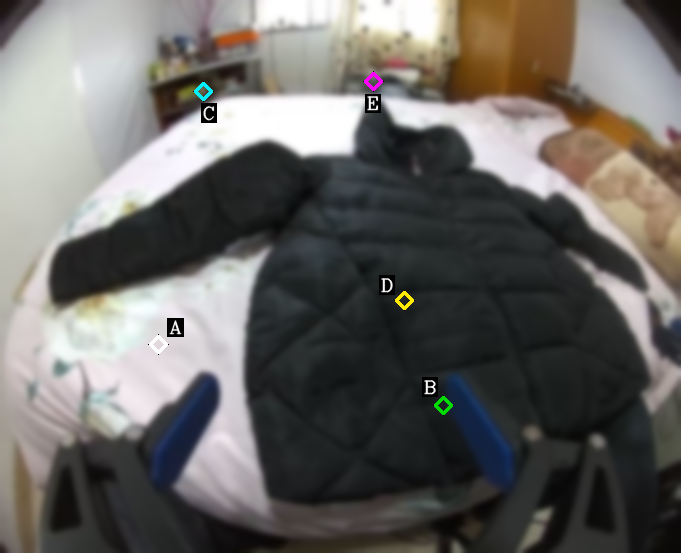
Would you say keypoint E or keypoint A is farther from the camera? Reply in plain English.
Looks like keypoint E.
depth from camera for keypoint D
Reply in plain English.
It's roughly 25.0cm from the lens.
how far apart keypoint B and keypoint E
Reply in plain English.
roughly 197.9cm
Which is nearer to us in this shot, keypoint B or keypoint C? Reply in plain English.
It's keypoint B.
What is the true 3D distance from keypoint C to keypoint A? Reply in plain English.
It's about 190.1cm.
